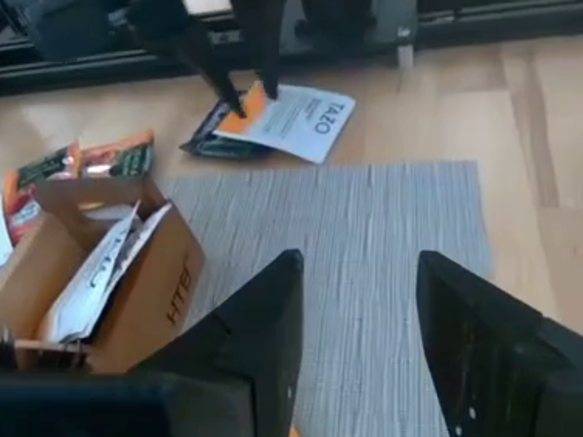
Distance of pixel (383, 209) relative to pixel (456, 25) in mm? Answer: 175 mm.
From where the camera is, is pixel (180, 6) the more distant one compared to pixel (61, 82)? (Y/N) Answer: N.
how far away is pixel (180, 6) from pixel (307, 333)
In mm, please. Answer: 170 mm.
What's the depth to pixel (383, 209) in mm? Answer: 283 mm.
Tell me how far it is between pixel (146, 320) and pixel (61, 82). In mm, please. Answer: 331 mm.
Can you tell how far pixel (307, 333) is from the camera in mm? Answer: 244 mm.
